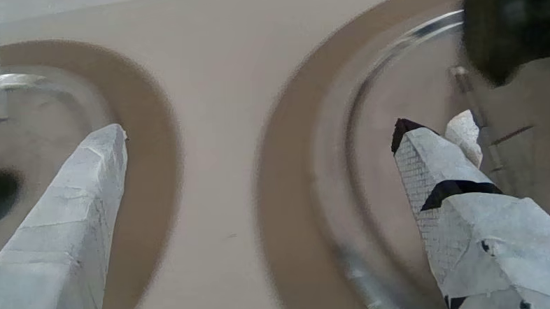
### Compared with the surface at (135, 124), is the surface at (362, 175) closer to the camera? (Y/N)
Y

### Compared with the surface at (446, 115), is the surface at (332, 300) closer to the camera? (Y/N)
Y

### Compared with the surface at (349, 303), is the surface at (455, 65) closer to the camera? (Y/N)
N

### Tell me how far into the scene the surface at (443, 83) sits, measured from the camera. (Unit: inches) A rough figure will do.
About 11 in.

